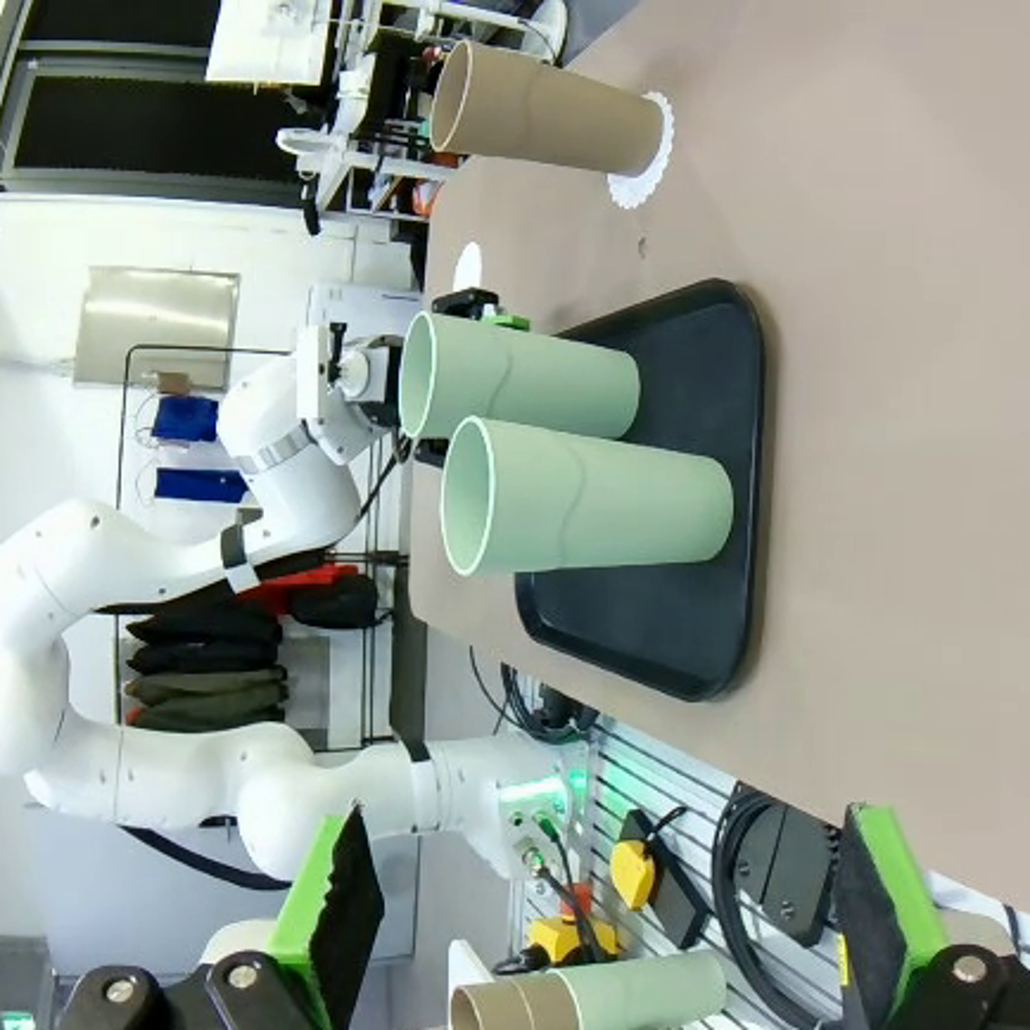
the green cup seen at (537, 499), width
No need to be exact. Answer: Around 7 centimeters.
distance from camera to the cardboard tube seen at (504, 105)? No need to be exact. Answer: Around 51 centimeters.
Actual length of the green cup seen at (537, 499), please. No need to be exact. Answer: Around 17 centimeters.
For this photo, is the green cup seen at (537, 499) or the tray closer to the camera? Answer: The green cup.
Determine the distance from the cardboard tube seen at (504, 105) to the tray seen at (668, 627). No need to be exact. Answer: Around 37 centimeters.
